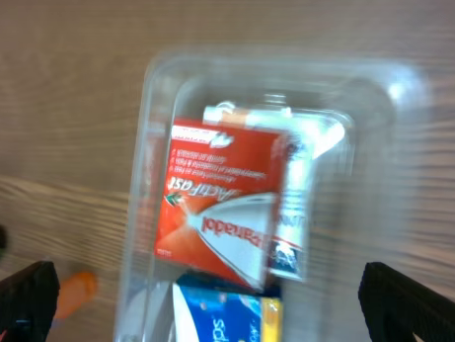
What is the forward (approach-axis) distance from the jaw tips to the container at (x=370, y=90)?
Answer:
15.8cm.
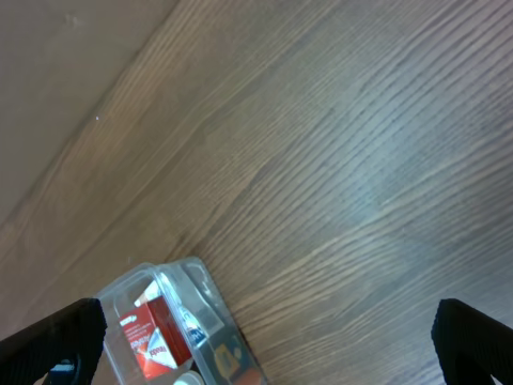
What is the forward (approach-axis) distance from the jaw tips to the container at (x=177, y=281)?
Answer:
28.8cm.
